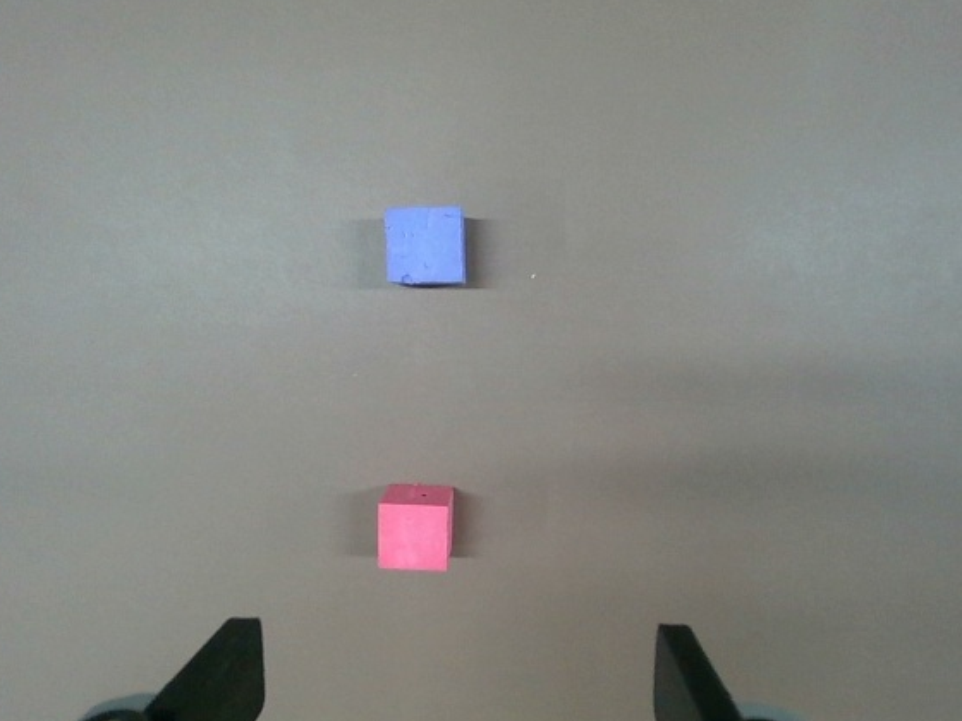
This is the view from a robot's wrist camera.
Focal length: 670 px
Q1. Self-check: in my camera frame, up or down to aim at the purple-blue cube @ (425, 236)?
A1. up

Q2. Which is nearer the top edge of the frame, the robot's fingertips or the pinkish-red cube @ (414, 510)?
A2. the pinkish-red cube @ (414, 510)

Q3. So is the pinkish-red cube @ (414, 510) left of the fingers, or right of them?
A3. left

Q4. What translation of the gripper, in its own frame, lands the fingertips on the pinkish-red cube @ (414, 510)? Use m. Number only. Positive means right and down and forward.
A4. (-0.065, 0.058, 0.400)

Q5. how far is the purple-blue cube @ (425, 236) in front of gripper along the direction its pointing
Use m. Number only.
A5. 0.382

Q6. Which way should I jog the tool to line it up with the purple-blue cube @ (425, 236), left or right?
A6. left

